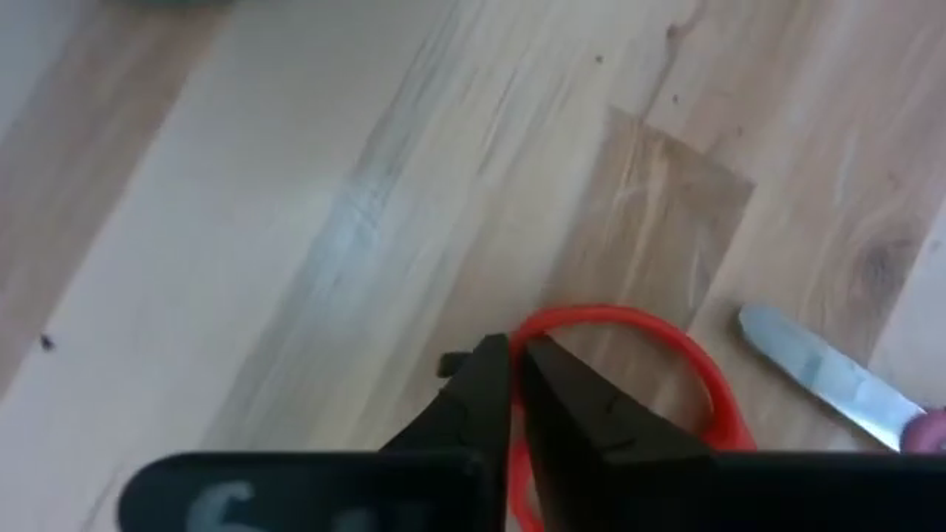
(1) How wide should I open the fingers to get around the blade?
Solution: 11mm
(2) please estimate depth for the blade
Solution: 109mm
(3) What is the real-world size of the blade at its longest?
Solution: 46mm
